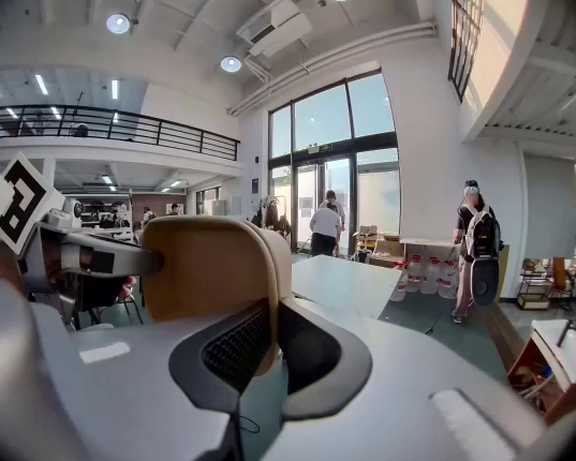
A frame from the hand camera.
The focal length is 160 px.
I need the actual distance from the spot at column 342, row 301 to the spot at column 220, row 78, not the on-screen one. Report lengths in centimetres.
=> About 641.4 centimetres.
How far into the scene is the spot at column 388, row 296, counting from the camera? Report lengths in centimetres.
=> About 67.7 centimetres.
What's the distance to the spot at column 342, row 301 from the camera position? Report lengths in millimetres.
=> About 670 millimetres.
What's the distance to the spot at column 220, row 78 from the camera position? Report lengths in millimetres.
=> About 3680 millimetres.
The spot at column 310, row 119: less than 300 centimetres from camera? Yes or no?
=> No.
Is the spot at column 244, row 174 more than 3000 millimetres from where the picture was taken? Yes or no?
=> Yes.
